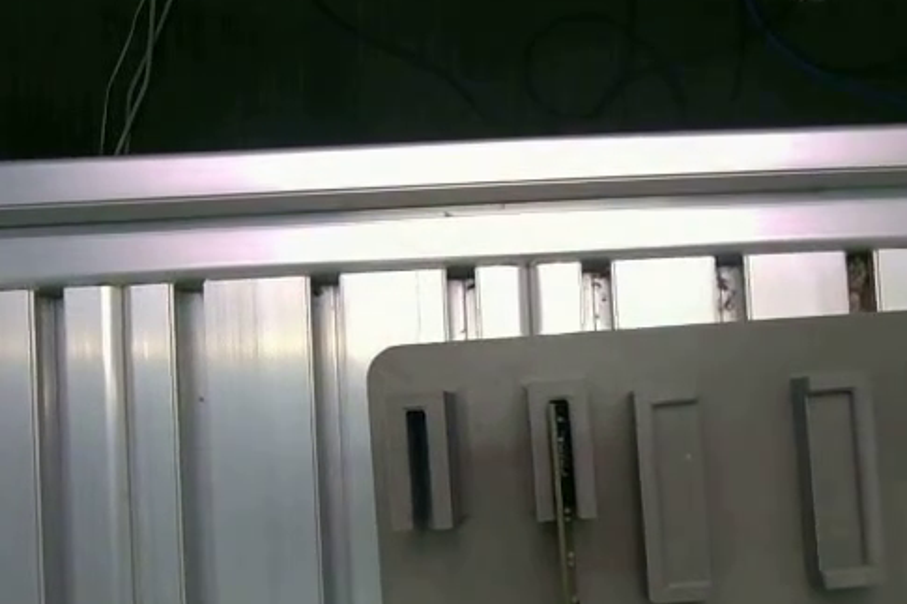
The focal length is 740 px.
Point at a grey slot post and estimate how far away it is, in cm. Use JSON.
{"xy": [835, 408], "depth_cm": 20.3}
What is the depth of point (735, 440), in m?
0.21
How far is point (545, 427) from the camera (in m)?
0.19
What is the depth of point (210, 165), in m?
0.21
